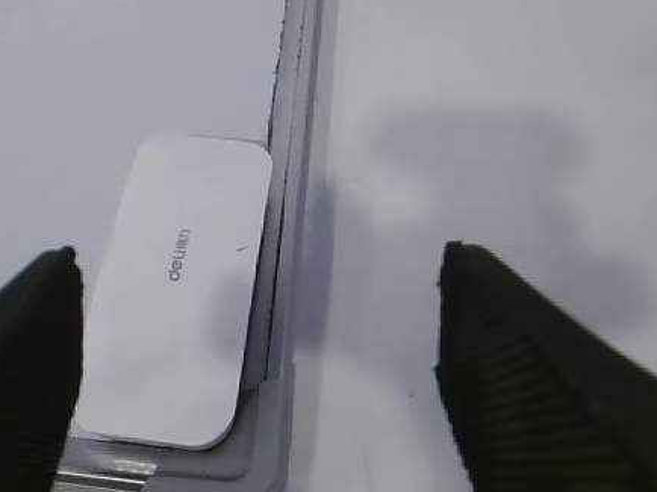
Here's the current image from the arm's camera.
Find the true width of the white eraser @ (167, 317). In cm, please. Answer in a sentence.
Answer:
A gripper closing on the white eraser @ (167, 317) needs an opening of about 5.9 cm.
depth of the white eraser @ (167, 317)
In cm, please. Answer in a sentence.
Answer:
The estimated depth of the white eraser @ (167, 317) from the camera is 27.8 cm.
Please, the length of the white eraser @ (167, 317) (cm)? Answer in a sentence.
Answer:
The length of the white eraser @ (167, 317) is about 13.0 cm.
